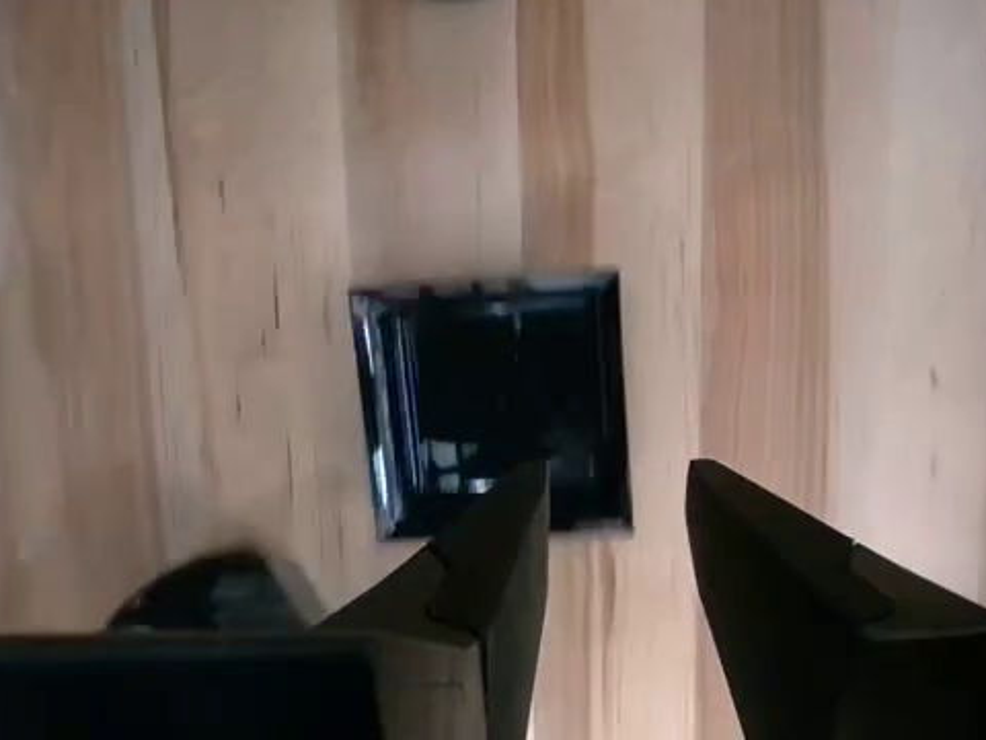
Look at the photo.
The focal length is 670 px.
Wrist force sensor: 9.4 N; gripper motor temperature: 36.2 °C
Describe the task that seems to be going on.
Possibly reaching for a dark, glossy object
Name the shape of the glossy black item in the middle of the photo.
Roughly square
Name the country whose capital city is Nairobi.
Kenya
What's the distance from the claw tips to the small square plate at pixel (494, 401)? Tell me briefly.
Around 69 mm, I'd say.
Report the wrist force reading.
9.4 N
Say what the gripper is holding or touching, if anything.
The gripper doesn't appear to be holding anything.
